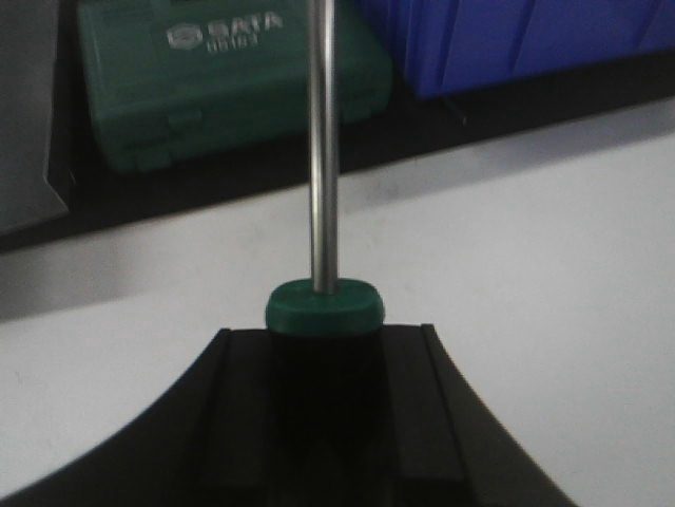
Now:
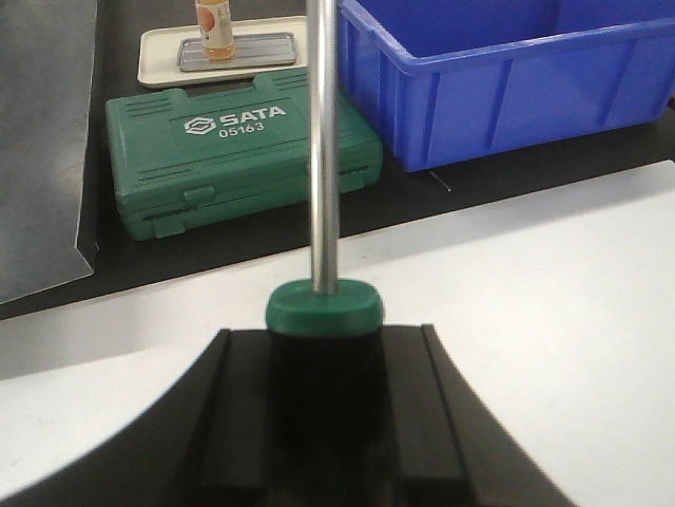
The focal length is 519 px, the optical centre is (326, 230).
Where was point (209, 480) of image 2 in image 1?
on the gripper
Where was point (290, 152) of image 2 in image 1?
[288, 72]
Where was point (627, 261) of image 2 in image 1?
[654, 204]
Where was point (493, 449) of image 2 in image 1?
on the gripper
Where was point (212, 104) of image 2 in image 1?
[199, 11]
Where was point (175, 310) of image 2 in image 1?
[163, 250]
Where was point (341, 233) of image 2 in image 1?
[342, 170]
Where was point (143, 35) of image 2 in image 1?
out of view
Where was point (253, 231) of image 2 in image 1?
[247, 164]
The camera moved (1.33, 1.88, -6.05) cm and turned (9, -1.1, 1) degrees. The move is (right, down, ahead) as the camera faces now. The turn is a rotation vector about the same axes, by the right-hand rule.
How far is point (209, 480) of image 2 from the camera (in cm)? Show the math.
In image 1: it moves with the camera, so can't triangulate
Estimated depth ~ 7.5 cm
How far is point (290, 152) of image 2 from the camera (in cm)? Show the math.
In image 1: (288, 72)
Lens distortion: small
With the camera's turn undone = (288, 72) rotated by (-9, 1.1, -1) degrees = (297, 158)
Shift in x = 297 - 290 = 7 px, too small to triangulate
Estimated depth ~ 66.0 cm
